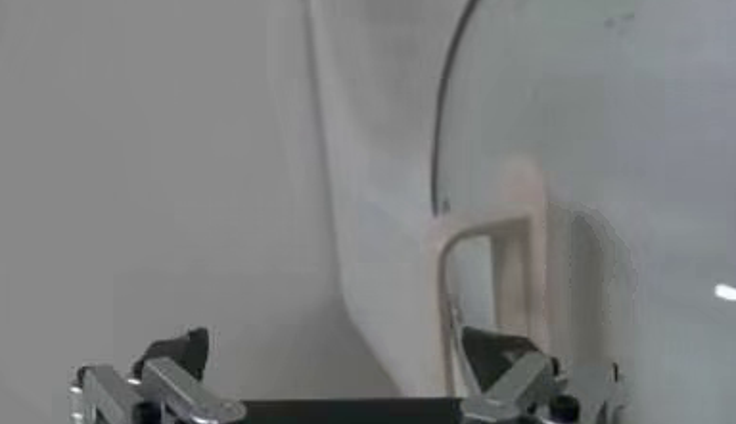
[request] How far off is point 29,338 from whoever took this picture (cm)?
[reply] 63 centimetres.
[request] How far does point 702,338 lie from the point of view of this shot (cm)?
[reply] 22 centimetres.
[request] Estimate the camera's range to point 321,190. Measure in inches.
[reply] 28 inches.
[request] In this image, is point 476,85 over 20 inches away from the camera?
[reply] No.
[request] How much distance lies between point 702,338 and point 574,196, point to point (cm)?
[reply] 8 centimetres.
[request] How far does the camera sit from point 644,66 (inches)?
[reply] 9 inches.
